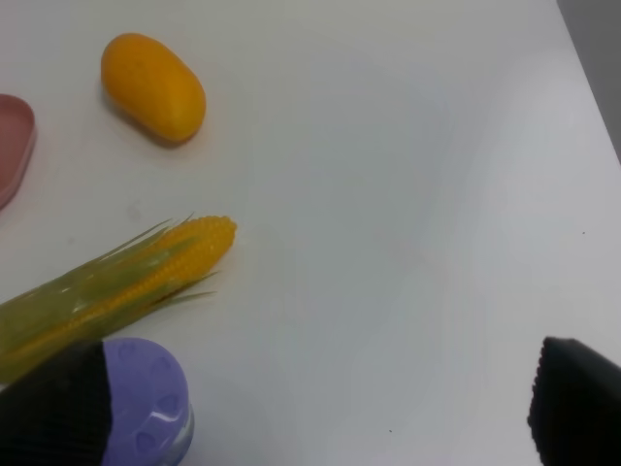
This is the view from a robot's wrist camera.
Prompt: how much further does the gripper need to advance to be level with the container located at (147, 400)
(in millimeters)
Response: 143

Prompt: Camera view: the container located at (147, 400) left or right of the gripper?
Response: left

